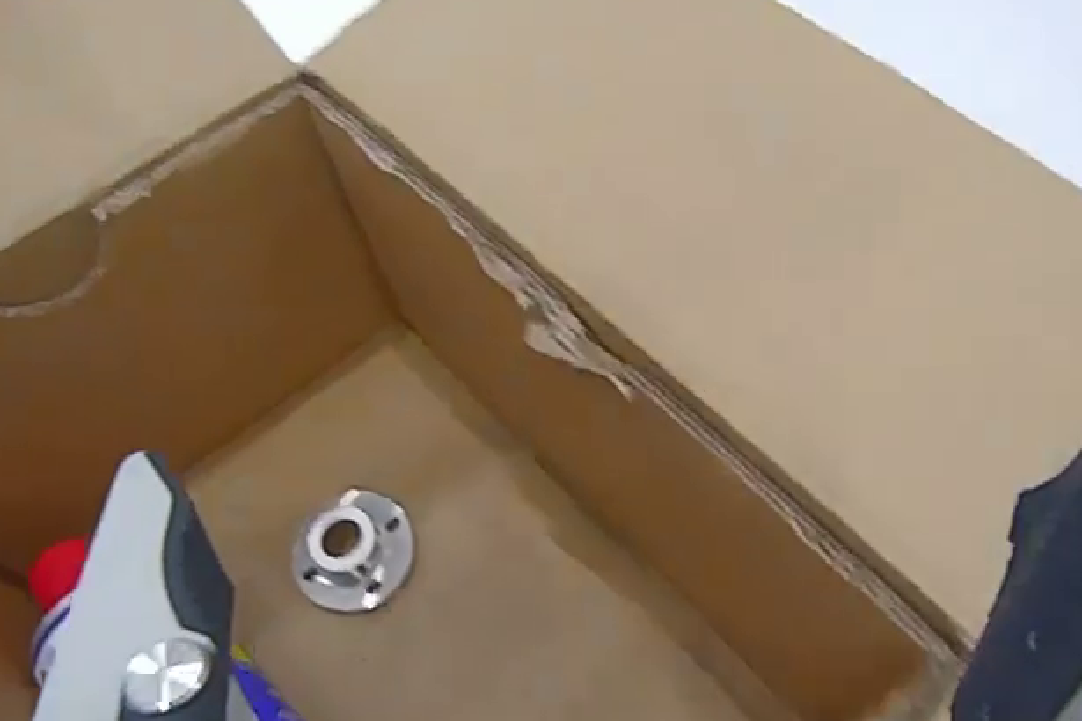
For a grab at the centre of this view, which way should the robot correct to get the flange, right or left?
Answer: left
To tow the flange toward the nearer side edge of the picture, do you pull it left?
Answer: yes
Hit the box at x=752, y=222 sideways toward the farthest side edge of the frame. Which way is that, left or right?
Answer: left
